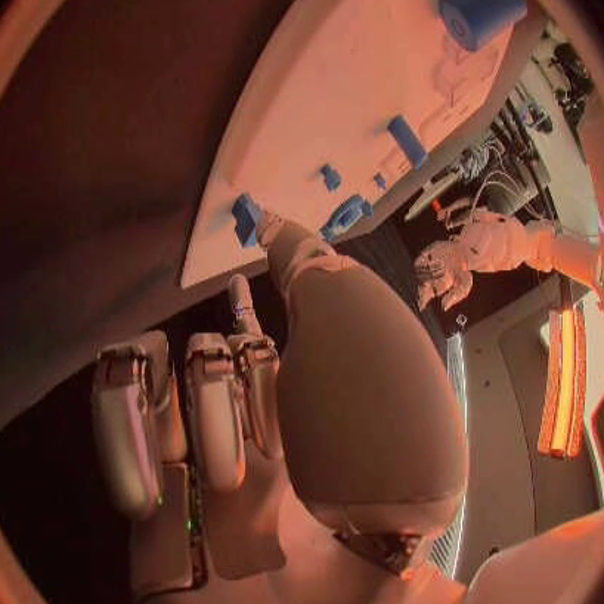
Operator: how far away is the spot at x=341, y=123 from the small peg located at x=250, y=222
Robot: 7.6 cm
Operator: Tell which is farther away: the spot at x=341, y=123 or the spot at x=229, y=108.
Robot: the spot at x=341, y=123
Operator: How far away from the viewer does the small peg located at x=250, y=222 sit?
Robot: 12.0 cm
